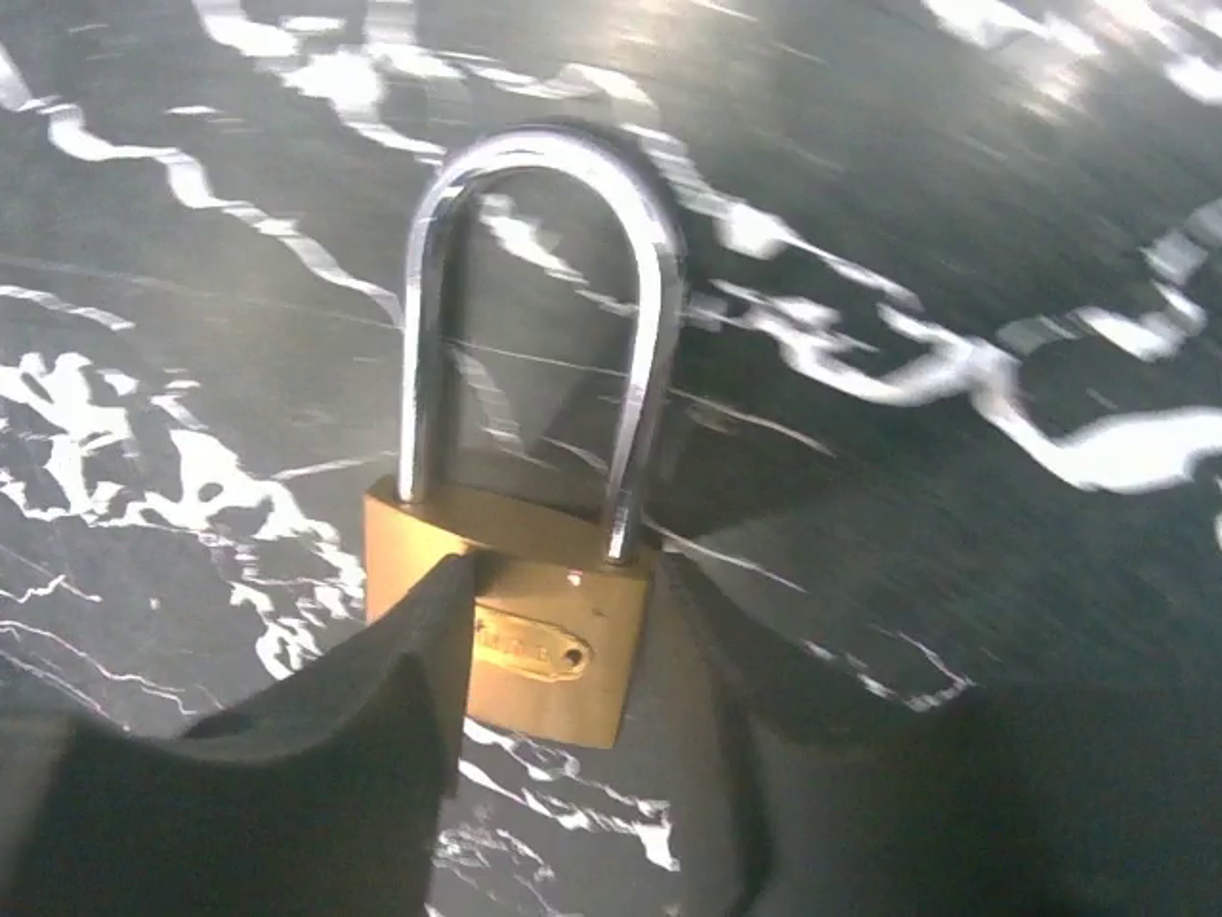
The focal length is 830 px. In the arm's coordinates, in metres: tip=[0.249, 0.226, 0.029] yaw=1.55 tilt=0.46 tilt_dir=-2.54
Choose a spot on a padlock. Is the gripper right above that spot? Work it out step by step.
Padlock: pixel (529, 640)
Spot straight below the gripper: (538, 553)
Offset right in the image ≈ -0.002 m
Offset up in the image ≈ -0.018 m
Image right, in the arm's axes = (cos(yaw), sin(yaw)) = (cos(1.55), sin(1.55)) = (0.021, 1.000)
Image up, in the arm's axes = (-sin(yaw), cos(yaw)) = (-1.000, 0.021)
Move = offset right × image right + offset up × image up = -0.002 × (0.021, 1.000) + (-0.018) × (-1.000, 0.021) = (0.018, -0.002) m
Goal = tip + move = (0.249, 0.226) + (0.018, -0.002) = (0.267, 0.224) m
Length of the move = √(0.018² + (-0.002)²) = 0.018 m
Lined up (within 0.02 m)? 0.018 < 0.02, so yes
